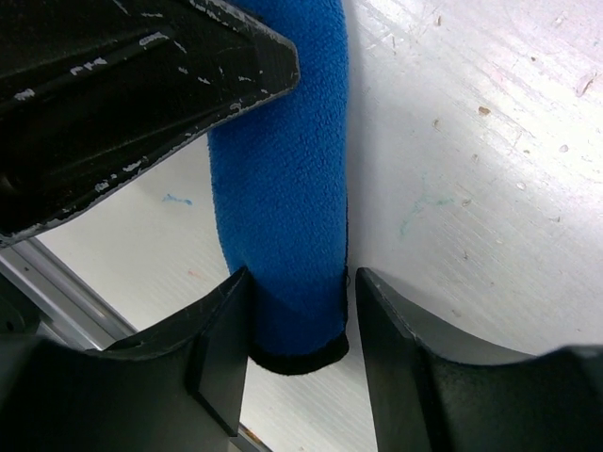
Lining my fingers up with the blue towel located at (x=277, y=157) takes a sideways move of 0.009 m left.
